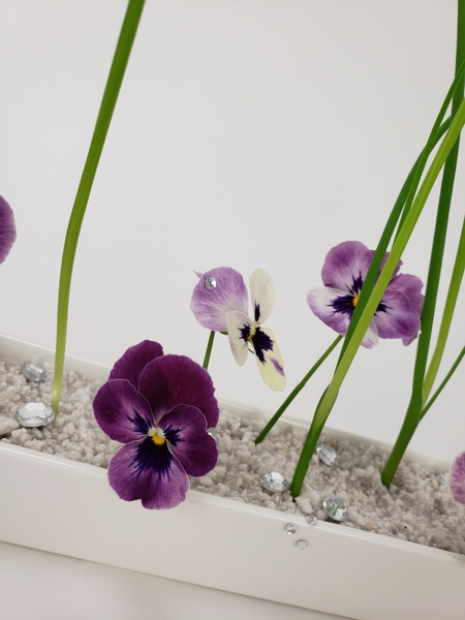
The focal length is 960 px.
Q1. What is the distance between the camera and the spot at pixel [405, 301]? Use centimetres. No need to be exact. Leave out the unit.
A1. 27

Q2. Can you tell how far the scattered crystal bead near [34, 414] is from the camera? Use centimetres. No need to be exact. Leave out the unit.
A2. 26

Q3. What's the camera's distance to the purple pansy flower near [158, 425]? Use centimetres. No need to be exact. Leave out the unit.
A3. 24

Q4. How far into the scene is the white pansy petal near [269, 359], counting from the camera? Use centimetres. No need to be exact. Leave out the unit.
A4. 26

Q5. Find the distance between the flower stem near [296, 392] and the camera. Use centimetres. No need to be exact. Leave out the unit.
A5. 27

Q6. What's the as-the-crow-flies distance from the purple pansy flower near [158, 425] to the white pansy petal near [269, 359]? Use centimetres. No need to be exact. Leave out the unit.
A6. 4

